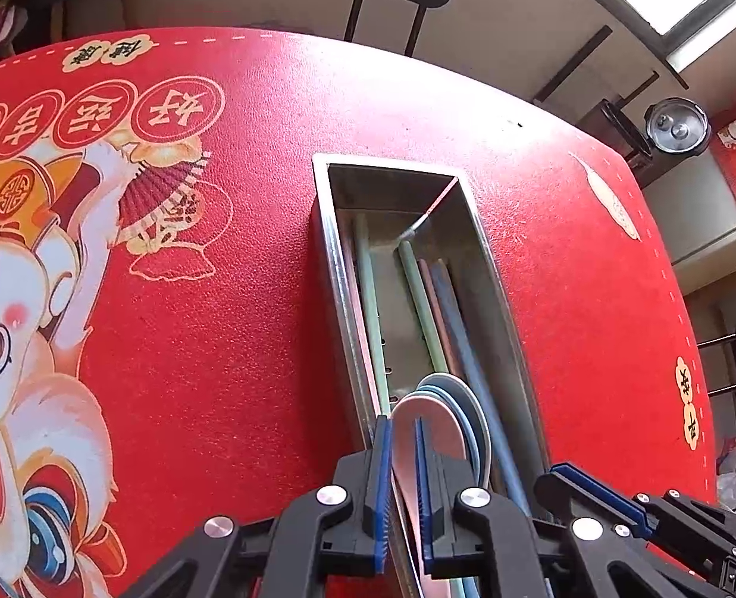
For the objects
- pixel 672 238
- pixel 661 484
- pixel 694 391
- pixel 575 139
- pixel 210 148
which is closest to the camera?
pixel 210 148

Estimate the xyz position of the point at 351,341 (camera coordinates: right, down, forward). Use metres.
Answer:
(-0.007, 0.017, 0.148)

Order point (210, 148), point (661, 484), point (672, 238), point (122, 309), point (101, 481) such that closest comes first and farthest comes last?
point (101, 481) → point (122, 309) → point (210, 148) → point (661, 484) → point (672, 238)

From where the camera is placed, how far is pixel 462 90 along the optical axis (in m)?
0.341

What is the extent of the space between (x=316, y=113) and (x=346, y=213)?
98 mm

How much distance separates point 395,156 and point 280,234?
4.48 inches

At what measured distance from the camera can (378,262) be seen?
217mm

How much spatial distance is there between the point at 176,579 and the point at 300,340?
13.8cm

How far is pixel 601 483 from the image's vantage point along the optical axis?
0.125m

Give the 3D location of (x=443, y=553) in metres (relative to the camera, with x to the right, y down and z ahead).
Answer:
(0.015, 0.052, 0.061)

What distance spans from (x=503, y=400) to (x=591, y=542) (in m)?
0.134

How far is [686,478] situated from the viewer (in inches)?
9.83

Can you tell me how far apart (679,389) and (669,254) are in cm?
141.4

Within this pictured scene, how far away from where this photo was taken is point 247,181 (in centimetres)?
21.0

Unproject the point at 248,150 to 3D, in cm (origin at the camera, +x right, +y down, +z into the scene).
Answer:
(-8.0, -9.8, 21.9)

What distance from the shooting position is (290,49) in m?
0.280

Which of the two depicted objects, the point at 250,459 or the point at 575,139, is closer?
the point at 250,459

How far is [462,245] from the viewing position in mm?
213

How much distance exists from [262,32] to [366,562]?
402mm

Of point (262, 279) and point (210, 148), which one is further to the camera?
point (210, 148)

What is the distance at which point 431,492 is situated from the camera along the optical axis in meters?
0.079

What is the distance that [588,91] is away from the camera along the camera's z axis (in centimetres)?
104.9

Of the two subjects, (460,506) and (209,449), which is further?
(209,449)
